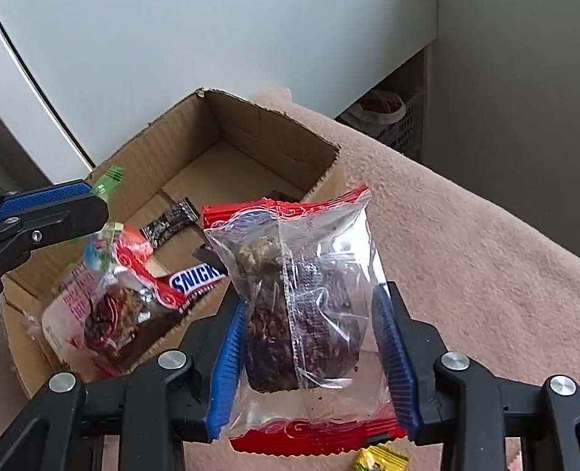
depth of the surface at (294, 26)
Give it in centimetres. roughly 39.3 cm
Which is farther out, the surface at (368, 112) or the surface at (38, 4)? the surface at (368, 112)
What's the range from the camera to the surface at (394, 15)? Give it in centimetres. roughly 49.6 cm
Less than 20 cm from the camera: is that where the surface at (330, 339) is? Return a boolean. true
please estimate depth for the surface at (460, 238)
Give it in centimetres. roughly 24.2 cm
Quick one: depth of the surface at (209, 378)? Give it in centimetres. roughly 7.6 cm
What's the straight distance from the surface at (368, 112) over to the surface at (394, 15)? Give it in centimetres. roughly 21.9 cm
